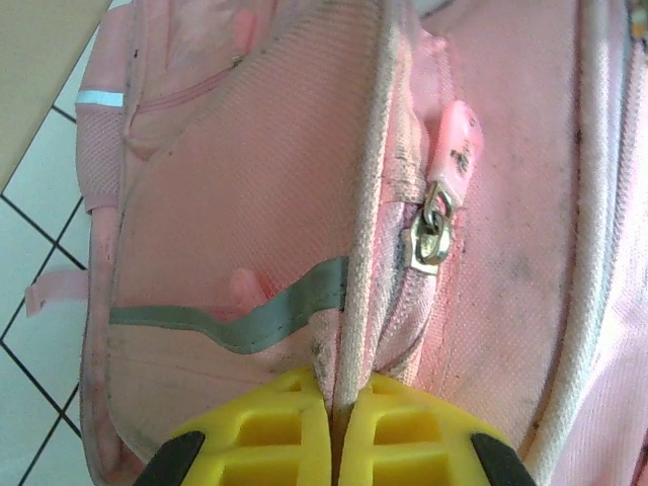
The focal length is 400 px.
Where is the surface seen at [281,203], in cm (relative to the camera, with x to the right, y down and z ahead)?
(-1.2, -1.2, 11.5)

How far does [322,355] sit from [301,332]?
15 mm

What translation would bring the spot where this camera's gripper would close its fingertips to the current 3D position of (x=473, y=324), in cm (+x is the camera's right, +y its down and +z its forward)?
(3.4, -1.5, 0.1)

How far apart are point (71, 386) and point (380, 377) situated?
32.1 cm

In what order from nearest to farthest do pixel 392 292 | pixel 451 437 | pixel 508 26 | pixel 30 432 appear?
1. pixel 451 437
2. pixel 392 292
3. pixel 508 26
4. pixel 30 432

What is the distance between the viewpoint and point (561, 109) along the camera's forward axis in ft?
0.308

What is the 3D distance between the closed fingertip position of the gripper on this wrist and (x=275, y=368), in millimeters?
17

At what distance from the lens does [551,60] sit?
0.097 meters

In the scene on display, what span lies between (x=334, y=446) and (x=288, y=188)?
6.7 centimetres

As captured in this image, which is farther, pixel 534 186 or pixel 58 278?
pixel 58 278

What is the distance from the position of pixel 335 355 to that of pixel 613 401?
0.079 metres

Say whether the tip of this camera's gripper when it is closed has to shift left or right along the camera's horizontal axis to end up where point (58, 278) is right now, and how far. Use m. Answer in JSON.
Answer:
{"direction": "left", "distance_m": 0.227}

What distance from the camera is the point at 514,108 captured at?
0.100m

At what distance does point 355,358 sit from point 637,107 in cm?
8.5

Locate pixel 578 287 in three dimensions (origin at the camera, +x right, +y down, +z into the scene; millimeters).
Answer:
(55, 9, 86)

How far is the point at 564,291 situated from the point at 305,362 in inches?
2.41

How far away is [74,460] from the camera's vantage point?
30.1cm

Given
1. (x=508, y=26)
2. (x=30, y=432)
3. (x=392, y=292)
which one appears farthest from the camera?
(x=30, y=432)

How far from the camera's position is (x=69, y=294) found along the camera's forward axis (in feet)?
1.090

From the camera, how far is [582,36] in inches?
3.65

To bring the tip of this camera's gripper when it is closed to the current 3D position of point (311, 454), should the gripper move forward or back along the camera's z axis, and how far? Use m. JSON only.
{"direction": "back", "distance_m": 0.035}

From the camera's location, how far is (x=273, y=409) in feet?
0.235

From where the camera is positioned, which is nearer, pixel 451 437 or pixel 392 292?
pixel 451 437

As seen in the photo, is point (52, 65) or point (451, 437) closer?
point (451, 437)

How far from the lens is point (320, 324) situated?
8.5 centimetres

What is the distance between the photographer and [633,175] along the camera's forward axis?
90mm

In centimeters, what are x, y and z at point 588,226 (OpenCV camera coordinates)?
(5.8, -0.4, 8.6)
